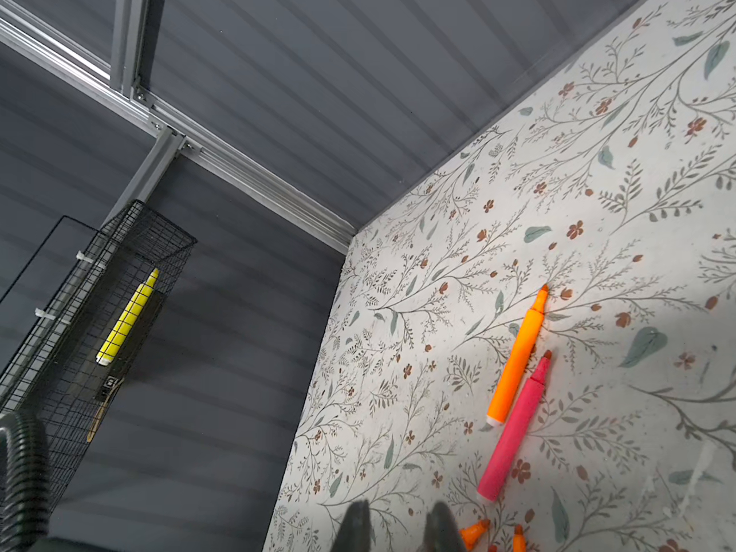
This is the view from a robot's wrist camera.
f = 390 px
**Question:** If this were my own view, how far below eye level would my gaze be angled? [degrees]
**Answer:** 22 deg

